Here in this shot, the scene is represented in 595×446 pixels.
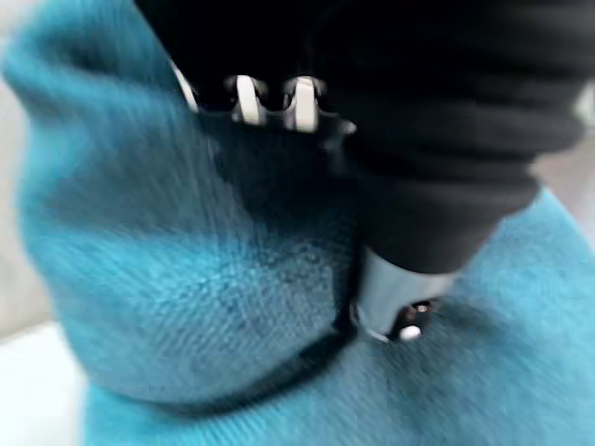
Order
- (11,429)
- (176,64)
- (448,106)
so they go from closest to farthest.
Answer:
(448,106) → (176,64) → (11,429)

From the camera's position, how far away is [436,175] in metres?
0.057

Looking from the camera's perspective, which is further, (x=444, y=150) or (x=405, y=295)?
(x=405, y=295)

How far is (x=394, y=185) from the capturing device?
0.061 m

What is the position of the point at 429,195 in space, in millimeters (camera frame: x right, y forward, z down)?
(26, 59, -7)

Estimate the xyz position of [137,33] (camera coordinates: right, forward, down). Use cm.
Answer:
(-5.0, 8.4, -5.9)

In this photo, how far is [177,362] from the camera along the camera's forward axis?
76 mm

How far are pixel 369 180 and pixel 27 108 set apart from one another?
11.1cm

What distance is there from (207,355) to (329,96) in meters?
0.071

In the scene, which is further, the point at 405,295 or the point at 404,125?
the point at 405,295

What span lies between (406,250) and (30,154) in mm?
121

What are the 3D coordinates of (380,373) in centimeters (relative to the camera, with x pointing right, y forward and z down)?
(2.4, 8.7, 4.4)

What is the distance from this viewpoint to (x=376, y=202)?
6.7 centimetres

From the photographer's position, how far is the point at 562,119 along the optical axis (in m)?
0.049

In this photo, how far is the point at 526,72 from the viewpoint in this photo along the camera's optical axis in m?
0.044

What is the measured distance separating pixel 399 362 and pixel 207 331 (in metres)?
0.060

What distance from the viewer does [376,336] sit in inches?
3.31

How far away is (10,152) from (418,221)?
0.218 m

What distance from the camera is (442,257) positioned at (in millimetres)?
69

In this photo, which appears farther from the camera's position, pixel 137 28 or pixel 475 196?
pixel 137 28

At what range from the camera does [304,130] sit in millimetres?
90

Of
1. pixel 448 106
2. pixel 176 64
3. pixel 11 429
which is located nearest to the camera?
pixel 448 106

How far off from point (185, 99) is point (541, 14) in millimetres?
81
